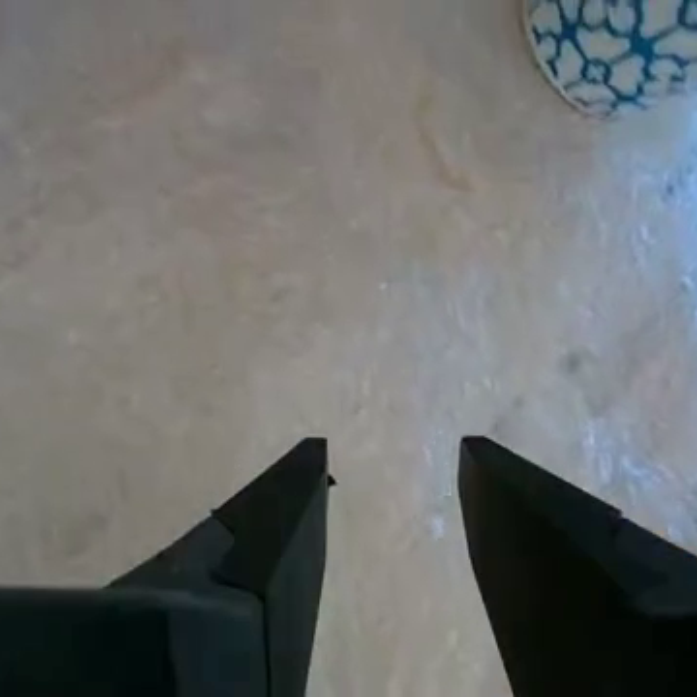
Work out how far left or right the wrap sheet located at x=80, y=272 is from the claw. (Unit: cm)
6.6 left
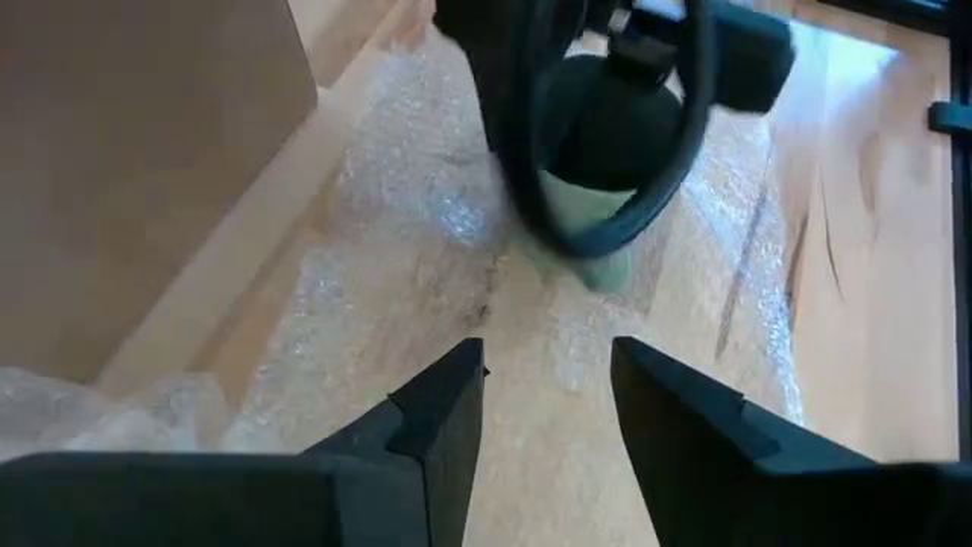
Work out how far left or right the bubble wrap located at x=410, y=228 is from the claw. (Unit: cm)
6.1 left
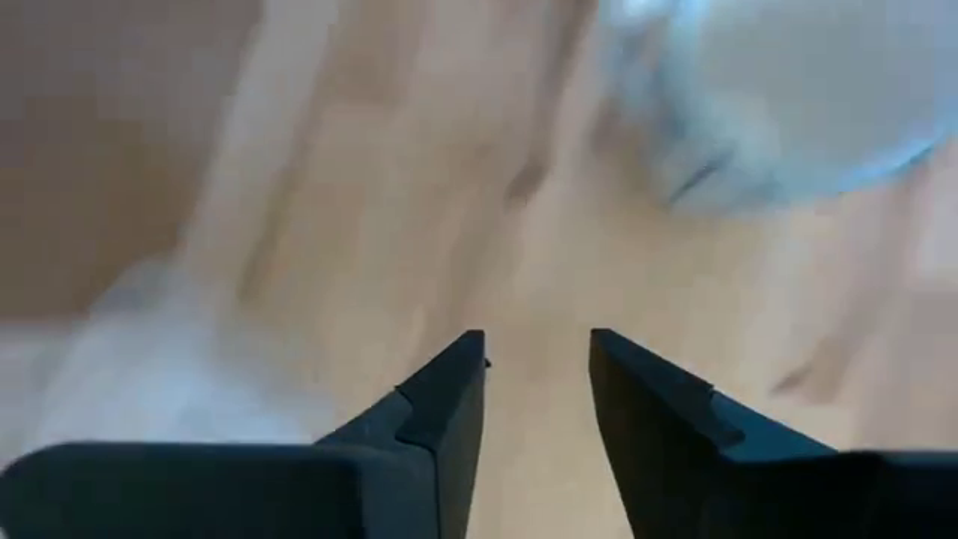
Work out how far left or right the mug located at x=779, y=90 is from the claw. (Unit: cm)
14.0 right
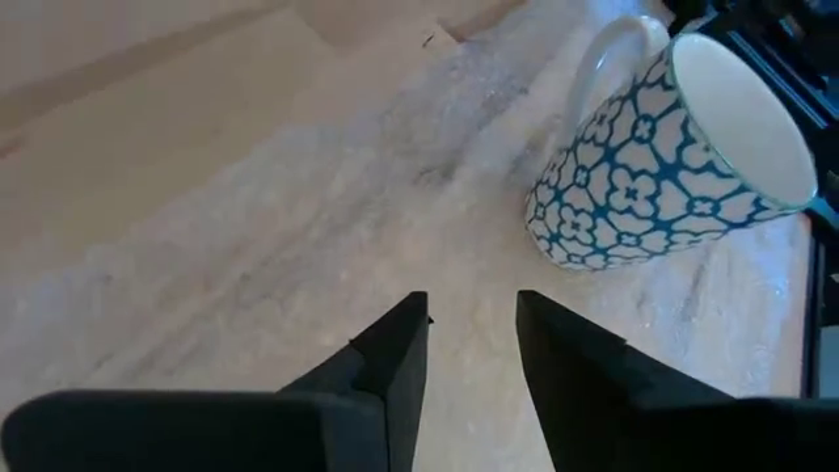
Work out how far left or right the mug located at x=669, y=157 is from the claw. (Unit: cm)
8.6 right
